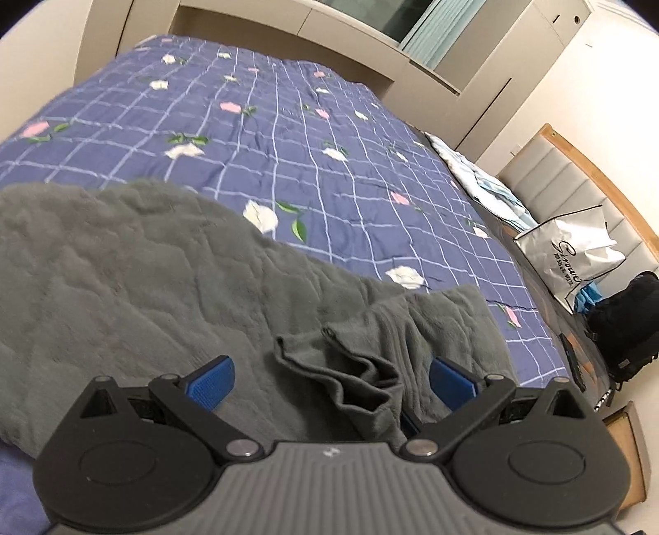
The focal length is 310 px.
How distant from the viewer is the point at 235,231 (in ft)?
0.75

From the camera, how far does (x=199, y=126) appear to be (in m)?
0.39

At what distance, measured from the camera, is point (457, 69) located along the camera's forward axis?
1.70 metres

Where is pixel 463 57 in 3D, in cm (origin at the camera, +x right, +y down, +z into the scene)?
(95.8, -169.9, 164.5)

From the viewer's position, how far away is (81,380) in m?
0.12

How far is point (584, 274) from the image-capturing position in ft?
2.42

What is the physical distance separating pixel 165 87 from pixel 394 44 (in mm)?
2124

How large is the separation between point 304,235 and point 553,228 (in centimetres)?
91.1

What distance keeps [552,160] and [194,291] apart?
6.497 ft

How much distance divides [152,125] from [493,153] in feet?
8.05

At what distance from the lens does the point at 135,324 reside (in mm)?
160

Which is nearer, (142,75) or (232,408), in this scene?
(232,408)

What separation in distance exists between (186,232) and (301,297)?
0.10 metres

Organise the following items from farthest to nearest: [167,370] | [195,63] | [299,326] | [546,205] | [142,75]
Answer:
[546,205] → [195,63] → [142,75] → [299,326] → [167,370]

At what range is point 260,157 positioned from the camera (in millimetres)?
406

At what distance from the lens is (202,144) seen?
358 millimetres

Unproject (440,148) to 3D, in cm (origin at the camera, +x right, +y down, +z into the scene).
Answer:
(47.5, -61.4, 120.4)

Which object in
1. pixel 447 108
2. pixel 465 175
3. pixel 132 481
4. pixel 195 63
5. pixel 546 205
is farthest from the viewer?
pixel 447 108

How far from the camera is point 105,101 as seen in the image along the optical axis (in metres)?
0.32

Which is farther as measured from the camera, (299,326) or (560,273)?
(560,273)

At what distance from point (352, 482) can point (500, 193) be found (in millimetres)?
1431

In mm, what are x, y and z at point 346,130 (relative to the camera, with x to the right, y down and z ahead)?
(29, -372, 665)

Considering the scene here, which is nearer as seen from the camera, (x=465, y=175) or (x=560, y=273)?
(x=560, y=273)
